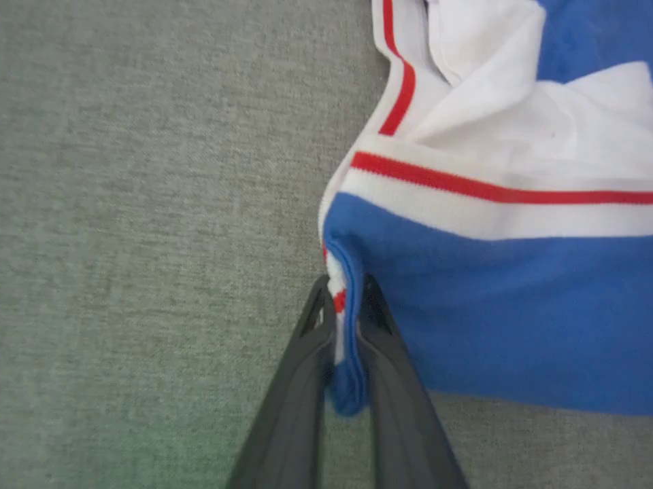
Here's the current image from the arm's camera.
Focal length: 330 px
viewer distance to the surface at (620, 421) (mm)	115
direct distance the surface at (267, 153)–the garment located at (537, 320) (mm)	107
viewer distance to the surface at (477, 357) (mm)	106
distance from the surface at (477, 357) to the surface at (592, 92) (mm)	108
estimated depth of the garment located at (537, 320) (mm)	107
